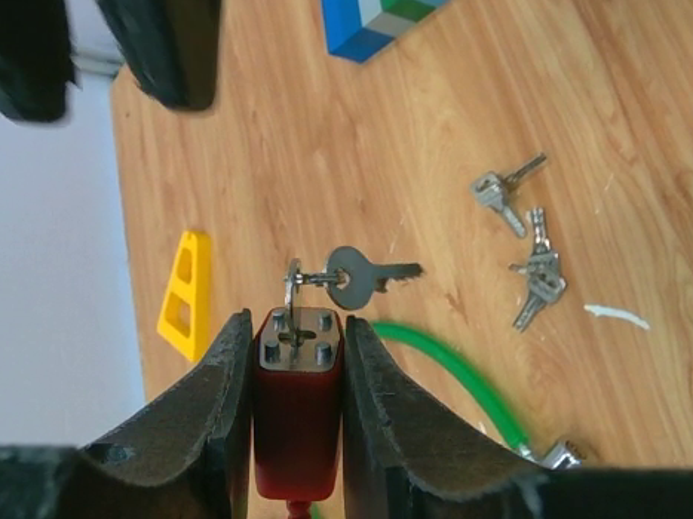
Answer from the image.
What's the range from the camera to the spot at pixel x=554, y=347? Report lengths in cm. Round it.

The depth is 34 cm.

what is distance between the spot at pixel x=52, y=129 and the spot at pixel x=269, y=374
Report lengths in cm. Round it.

approx 84 cm

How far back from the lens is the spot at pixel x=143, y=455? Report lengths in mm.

Approximately 71 mm.

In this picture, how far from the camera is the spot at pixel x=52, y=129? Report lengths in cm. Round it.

I'd estimate 85 cm.

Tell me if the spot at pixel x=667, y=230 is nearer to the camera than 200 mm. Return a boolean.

False

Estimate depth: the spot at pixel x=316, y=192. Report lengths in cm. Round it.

The camera is 51 cm from the spot at pixel x=316, y=192.

